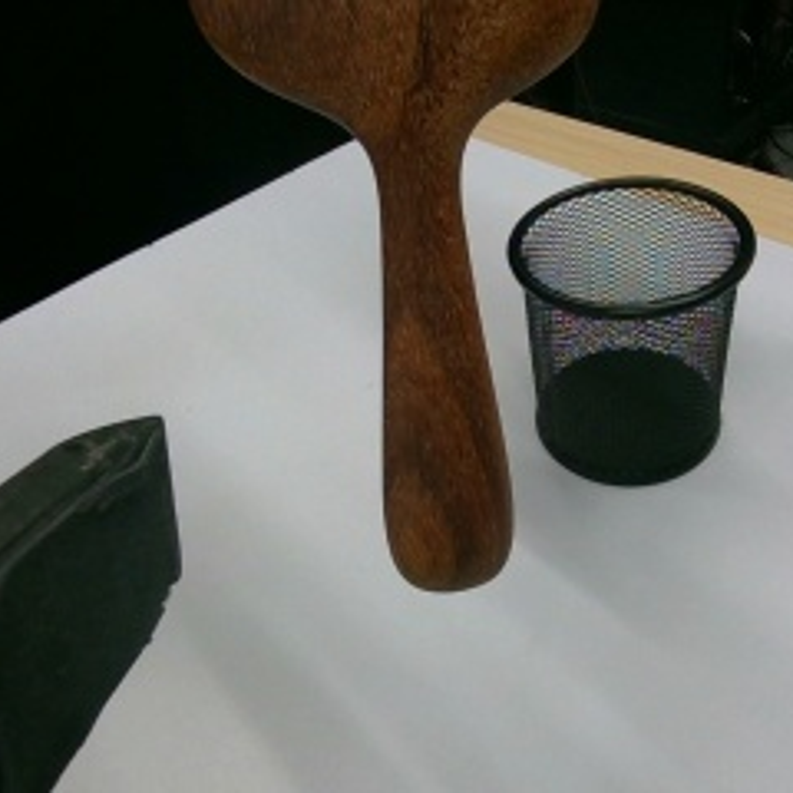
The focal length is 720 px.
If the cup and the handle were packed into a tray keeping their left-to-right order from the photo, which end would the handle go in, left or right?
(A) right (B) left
B
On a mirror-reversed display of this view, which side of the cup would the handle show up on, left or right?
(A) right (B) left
A
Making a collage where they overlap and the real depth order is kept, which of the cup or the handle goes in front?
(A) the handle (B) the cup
A
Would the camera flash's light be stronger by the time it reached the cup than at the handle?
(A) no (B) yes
A
